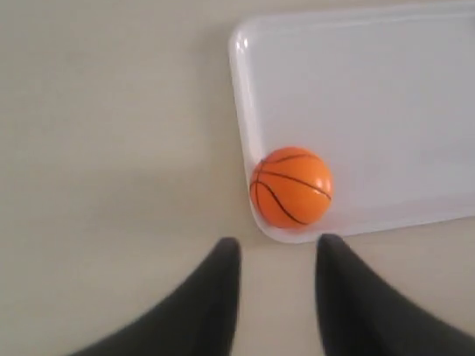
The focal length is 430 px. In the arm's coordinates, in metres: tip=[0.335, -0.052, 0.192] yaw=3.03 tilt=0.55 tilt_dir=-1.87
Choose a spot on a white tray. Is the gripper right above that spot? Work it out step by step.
White tray: pixel (420, 95)
Where the gripper would land: (247, 264)
Gap right in the picture ≈ 0.145 m
Gap up in the picture ≈ 0.141 m
Picture right, in the arm's axes = (cos(yaw), sin(yaw)) = (cos(3.03), sin(3.03)) = (-0.994, 0.111)
Picture up, in the arm's axes = (-sin(yaw), cos(yaw)) = (-0.111, -0.994)
Move = gap right * picture right + gap up * picture up = 0.145 * (-0.994, 0.111) + 0.141 * (-0.111, -0.994) = (-0.160, -0.124) m
New position = tip + move = (0.335, -0.052) + (-0.160, -0.124) = (0.175, -0.176) m
Distance to move = sqrt((-0.160)^2 + (-0.124)^2) = 0.202 m
Lined up (within 0.02 m)? 0.202 >= 0.02, so no
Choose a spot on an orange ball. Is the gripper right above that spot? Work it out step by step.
Orange ball: pixel (291, 187)
Where the gripper would land: (247, 264)
Gap right in the picture ≈ 0.024 m
Gap up in the picture ≈ 0.051 m
Picture right, in the arm's axes = (cos(yaw), sin(yaw)) = (cos(3.03), sin(3.03)) = (-0.994, 0.111)
Picture up, in the arm's axes = (-sin(yaw), cos(yaw)) = (-0.111, -0.994)
Move = gap right * picture right + gap up * picture up = 0.024 * (-0.994, 0.111) + 0.051 * (-0.111, -0.994) = (-0.030, -0.048) m
New position = tip + move = (0.335, -0.052) + (-0.030, -0.048) = (0.305, -0.100) m
Distance to move = sqrt((-0.030)^2 + (-0.048)^2) = 0.057 m
Lined up (within 0.02 m)? 0.057 >= 0.02, so no
